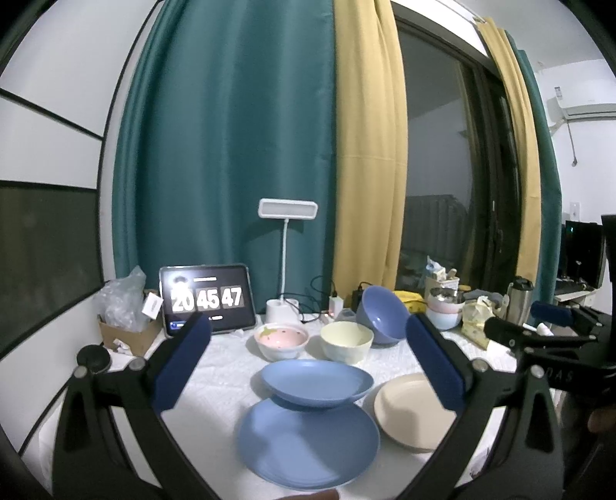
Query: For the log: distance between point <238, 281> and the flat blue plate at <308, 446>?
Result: 18.3 inches.
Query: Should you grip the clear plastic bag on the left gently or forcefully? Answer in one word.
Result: Gently
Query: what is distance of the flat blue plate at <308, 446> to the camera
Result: 9.5 inches.
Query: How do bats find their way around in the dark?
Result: Many bats use echolocation, making calls and listening for the echoes.
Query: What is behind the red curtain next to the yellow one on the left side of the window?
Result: That curtain is teal, not red.
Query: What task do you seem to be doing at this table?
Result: Sorting or stacking dishes
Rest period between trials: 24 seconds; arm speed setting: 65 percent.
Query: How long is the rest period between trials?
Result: The rest period between trials is 24 seconds.
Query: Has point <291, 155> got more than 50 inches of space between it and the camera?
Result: No.
